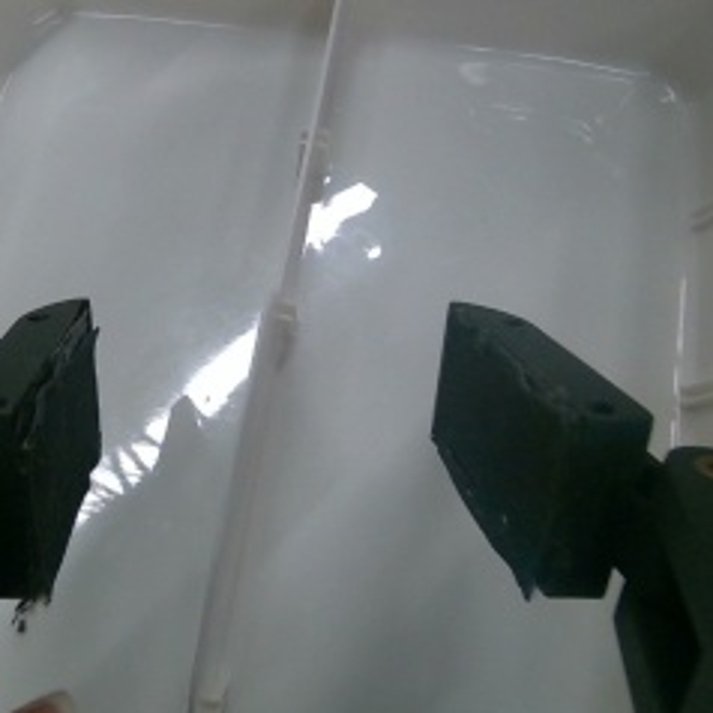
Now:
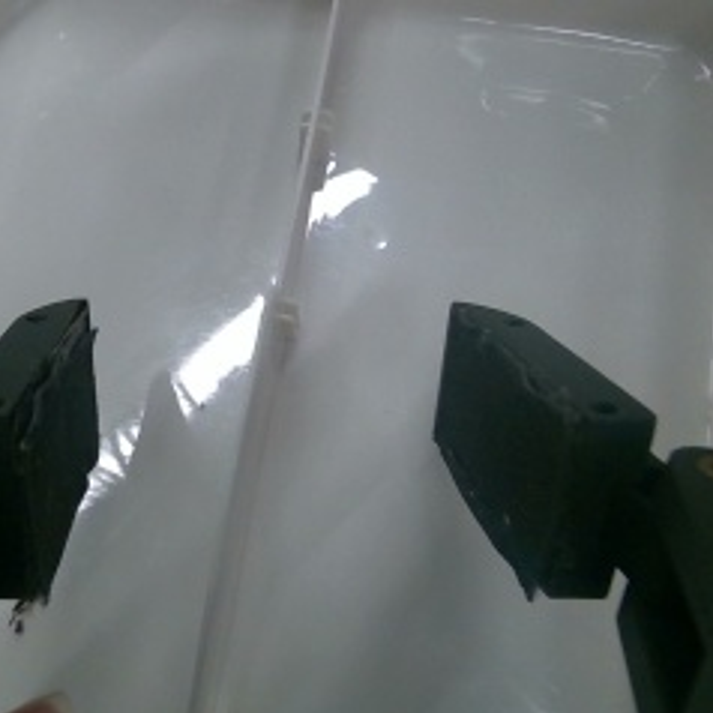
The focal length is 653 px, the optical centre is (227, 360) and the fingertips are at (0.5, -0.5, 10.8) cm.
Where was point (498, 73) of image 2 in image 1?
[486, 95]
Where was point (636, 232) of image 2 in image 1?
[610, 241]
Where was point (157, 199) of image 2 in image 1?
[166, 209]
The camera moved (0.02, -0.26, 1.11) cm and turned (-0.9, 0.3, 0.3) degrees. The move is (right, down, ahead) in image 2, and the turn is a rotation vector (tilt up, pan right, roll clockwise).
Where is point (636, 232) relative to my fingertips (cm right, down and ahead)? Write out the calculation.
Match in image 1: (610, 241)
Lens distortion: small
Without the rotation = (610, 241) rotated by (0.9, -0.3, -0.3) degrees = (606, 229)
Shift in x = 606 - 636 = -30 px
Pixels from centre = 606 - 227 = 379 px
Depth = (focal length × move right - pixels from centre × move ahead) / shift = (653 × 0.02 - 379 × 1.11) / (-30) = (13.06 - 420.69) / (-30) = -407.63 / (-30) = 13.6 cm
Right of the camera = (x - centre x) × depth / focal length = (636 - 227) × 13.6 / 653 = 8.5 cm
Down from the camera = (y - centre y) × depth / focal length = (232 - 360) × 13.6 / 653 = -2.7 cm
From the fingertips = (right, down, depth) - fingertips = (8.5, -2.7, 13.6) - (0.5, -0.5, 10.8) = (8.0, -2.2, 2.8) cm
If I closed now, would that point be between the fingertips? no
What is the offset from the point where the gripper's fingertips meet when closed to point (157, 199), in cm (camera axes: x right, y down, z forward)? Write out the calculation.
Match in image 1: (166, 209)
Lens distortion: small
Without the rotation = (166, 209) rotated by (0.9, -0.3, -0.3) degrees = (161, 198)
Shift in x = 161 - 157 = 4 px, too small to triangulate
Estimated depth ≈ 14.0 cm
Right of the camera = (x - centre x) × depth / focal length = (157 - 227) × 14.0 / 653 = -1.5 cm
Down from the camera = (y - centre y) × depth / focal length = (199 - 360) × 14.0 / 653 = -3.5 cm
From the fingertips = (right, down, depth) - fingertips = (-1.5, -3.5, 14.0) - (0.5, -0.5, 10.8) = (-2.0, -3.0, 3.2) cm
If I closed now, would that point be between the fingertips? no
